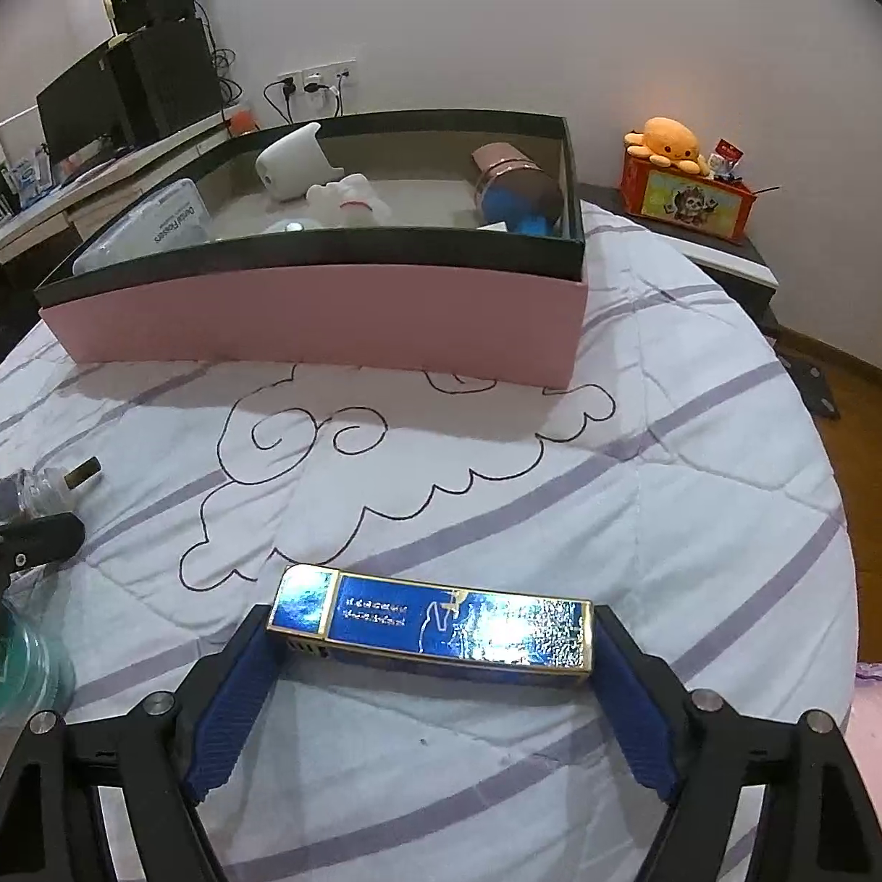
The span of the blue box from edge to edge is 2.2 cm.
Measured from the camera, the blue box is 10.5 cm away.
